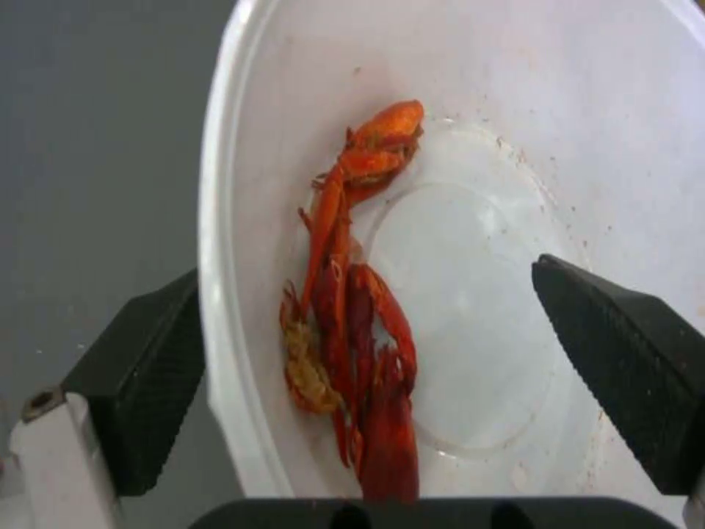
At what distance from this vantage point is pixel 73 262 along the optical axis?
0.507ft

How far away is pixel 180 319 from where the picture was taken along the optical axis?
0.086 meters

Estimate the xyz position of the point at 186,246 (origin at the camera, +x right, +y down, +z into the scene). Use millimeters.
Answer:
(-78, -6, 168)

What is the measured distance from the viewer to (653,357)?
0.248 feet

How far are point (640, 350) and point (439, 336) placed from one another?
0.110 m

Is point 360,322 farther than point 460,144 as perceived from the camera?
No

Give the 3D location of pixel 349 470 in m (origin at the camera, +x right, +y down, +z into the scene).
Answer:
(-0.001, 0.069, 0.158)

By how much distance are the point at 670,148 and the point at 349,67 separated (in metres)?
0.156

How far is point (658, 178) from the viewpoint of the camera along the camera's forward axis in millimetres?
175

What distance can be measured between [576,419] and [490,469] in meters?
0.058

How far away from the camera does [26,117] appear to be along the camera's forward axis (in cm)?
16.7

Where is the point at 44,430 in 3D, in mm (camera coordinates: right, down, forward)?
(-53, 21, 60)

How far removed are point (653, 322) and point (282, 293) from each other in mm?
132

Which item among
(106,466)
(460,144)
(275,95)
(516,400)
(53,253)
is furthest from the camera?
(460,144)

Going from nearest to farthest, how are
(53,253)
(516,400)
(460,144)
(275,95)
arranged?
1. (275,95)
2. (53,253)
3. (516,400)
4. (460,144)

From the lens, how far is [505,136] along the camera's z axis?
21.8 cm

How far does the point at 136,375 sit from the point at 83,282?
0.358ft

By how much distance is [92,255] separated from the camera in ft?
0.515

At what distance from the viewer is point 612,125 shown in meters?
0.184

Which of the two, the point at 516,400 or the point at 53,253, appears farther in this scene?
the point at 516,400

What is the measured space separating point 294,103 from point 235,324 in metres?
0.089

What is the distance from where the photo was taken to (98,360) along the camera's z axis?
74 millimetres

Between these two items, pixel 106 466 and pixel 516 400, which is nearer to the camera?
pixel 106 466
